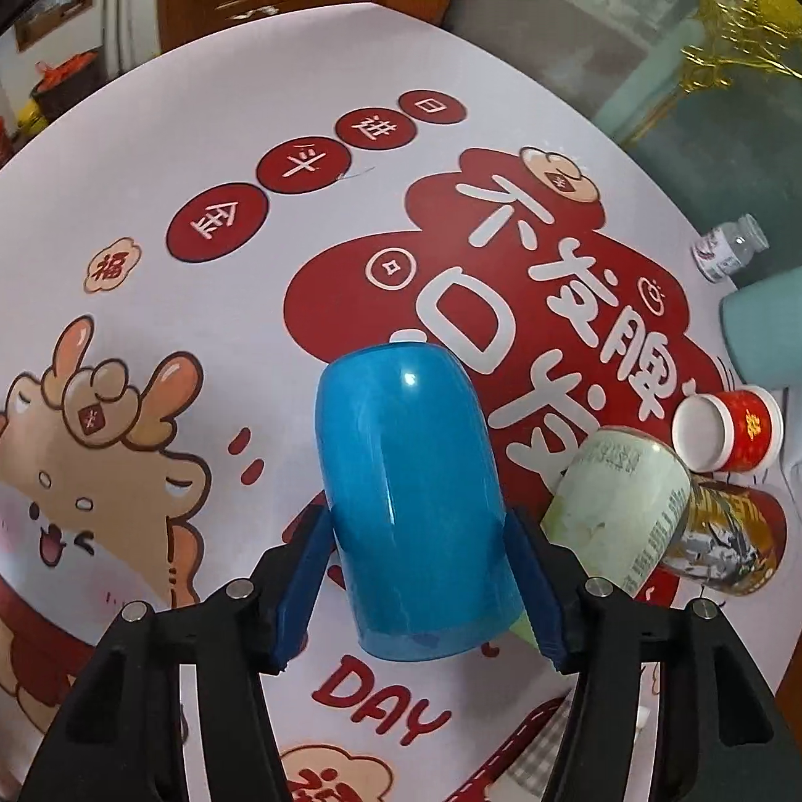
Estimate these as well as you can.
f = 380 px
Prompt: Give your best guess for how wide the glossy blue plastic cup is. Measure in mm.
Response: I'd say 53 mm.

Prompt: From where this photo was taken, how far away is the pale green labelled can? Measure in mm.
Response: Depth: 140 mm.

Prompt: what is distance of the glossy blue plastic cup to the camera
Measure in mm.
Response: 105 mm, roughly.

